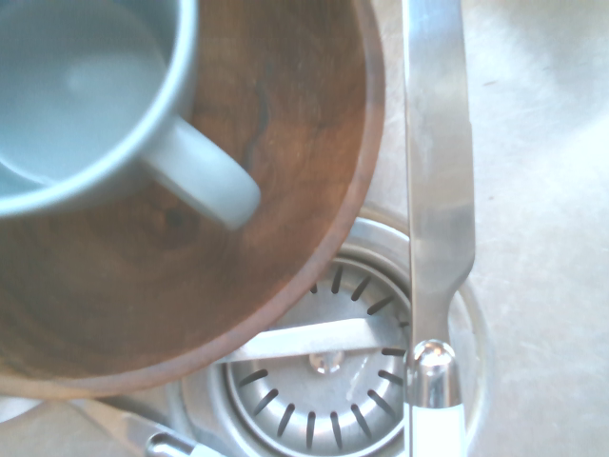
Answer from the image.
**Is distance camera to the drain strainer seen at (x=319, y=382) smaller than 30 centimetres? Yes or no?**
Yes

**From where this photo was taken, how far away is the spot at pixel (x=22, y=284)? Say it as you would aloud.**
Eighteen centimetres

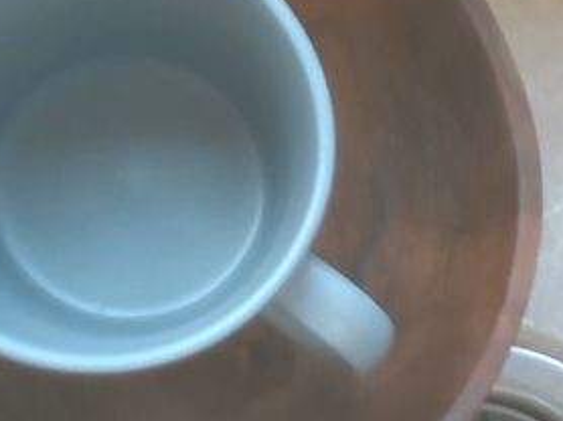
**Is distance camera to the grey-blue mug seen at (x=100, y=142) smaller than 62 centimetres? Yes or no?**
Yes

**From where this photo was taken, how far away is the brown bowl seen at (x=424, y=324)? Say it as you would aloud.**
Thirty-one centimetres

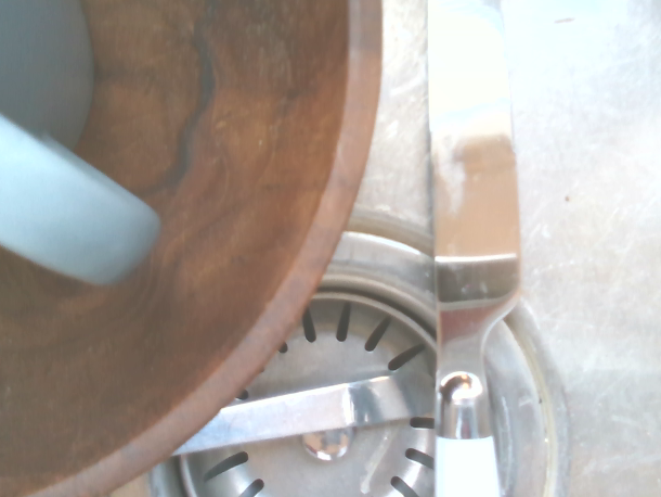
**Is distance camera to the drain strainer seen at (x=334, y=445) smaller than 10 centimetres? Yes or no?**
No

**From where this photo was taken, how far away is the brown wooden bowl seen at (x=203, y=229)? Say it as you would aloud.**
Fifteen centimetres

